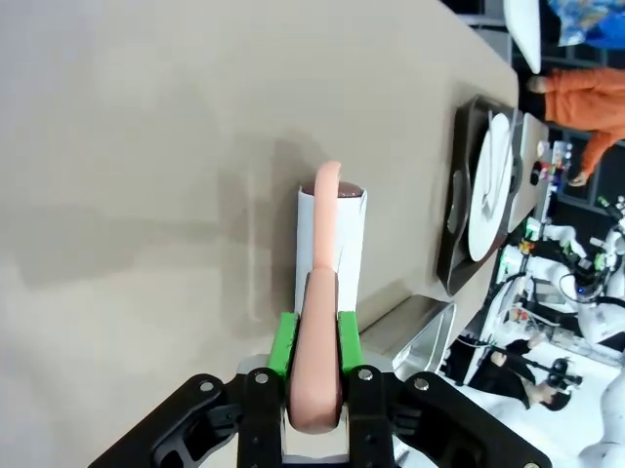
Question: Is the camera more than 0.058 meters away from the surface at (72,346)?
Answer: Yes.

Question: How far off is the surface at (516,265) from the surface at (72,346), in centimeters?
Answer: roughly 195.1 centimeters

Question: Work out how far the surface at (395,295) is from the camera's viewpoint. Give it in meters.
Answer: The camera is 0.403 meters from the surface at (395,295).

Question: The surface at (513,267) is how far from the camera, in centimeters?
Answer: About 166.7 centimeters.

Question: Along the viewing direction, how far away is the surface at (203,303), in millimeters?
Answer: I'd estimate 200 millimeters.

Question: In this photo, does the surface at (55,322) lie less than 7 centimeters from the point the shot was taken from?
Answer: No.

